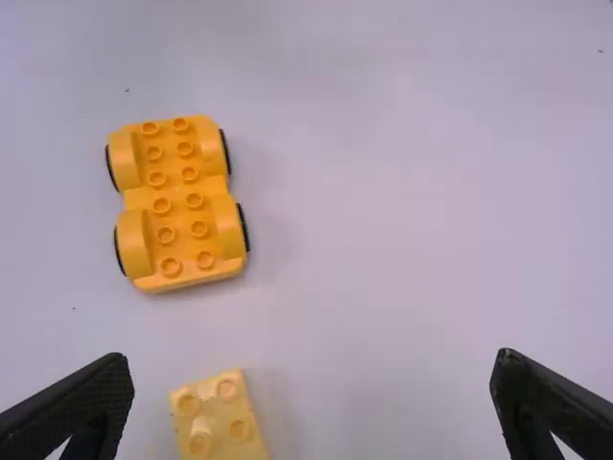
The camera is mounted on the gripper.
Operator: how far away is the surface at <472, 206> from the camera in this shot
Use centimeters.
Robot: 24
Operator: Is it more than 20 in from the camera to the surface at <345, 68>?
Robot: No.
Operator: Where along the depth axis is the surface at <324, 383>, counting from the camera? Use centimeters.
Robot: 18
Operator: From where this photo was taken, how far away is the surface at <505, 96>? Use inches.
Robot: 11
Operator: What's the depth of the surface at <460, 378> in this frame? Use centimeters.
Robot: 20
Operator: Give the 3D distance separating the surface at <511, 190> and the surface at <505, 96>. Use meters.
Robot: 0.09
